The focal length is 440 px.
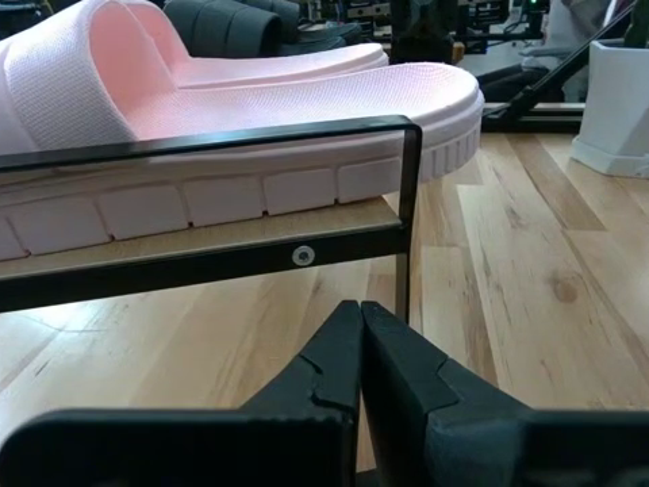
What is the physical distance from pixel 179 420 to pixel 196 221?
118mm

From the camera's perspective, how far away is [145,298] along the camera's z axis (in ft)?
1.17

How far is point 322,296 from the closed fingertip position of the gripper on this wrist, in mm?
241

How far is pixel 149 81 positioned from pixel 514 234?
1.141ft

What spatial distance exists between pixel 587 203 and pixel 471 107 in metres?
0.39

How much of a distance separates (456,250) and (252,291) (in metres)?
0.19

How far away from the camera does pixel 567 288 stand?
1.135ft

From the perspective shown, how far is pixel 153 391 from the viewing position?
274 millimetres

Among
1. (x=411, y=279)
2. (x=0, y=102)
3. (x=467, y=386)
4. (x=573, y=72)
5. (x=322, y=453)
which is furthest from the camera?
(x=573, y=72)

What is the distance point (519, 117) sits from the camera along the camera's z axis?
69.1 cm

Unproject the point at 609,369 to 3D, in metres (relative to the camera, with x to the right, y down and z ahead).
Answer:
(0.182, 0.081, 0.276)

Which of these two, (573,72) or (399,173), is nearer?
(399,173)

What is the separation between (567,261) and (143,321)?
0.35 metres

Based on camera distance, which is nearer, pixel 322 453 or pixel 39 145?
pixel 322 453

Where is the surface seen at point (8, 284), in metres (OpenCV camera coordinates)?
(-0.095, 0.012, 0.130)

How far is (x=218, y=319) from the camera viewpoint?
0.33 meters

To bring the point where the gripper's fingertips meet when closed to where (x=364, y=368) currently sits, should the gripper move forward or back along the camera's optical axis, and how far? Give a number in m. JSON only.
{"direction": "back", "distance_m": 0.023}

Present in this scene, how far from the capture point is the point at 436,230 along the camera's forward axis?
16.89 inches

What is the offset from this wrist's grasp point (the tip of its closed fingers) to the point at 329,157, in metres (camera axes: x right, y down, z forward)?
(-0.009, -0.047, 0.030)

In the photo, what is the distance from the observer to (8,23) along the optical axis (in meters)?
3.82

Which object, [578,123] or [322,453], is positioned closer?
[322,453]

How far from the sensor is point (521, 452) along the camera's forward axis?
3.7 centimetres

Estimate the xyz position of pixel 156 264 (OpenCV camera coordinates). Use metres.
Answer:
(-0.052, 0.006, 0.135)

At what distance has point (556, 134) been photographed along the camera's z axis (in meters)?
0.68

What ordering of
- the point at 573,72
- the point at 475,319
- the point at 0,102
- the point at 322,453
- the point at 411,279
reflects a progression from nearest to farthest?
the point at 322,453, the point at 0,102, the point at 475,319, the point at 411,279, the point at 573,72

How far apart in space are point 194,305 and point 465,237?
0.25 m

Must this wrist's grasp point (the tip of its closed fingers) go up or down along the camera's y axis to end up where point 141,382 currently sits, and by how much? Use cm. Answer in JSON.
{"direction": "down", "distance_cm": 6.9}
